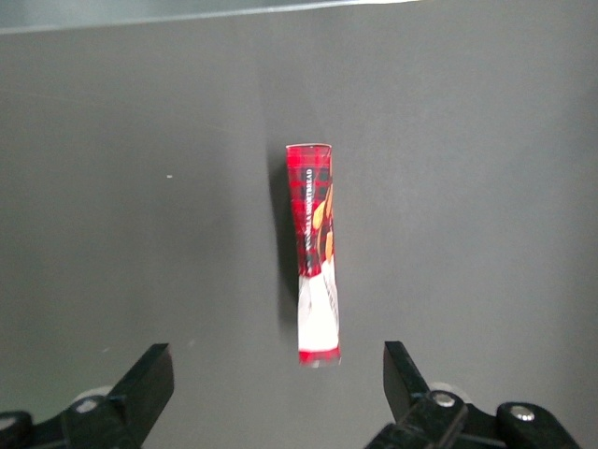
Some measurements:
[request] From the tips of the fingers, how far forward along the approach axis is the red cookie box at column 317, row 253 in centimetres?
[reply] 17.8 centimetres
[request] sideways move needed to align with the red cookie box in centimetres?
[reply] right: 2.7 centimetres
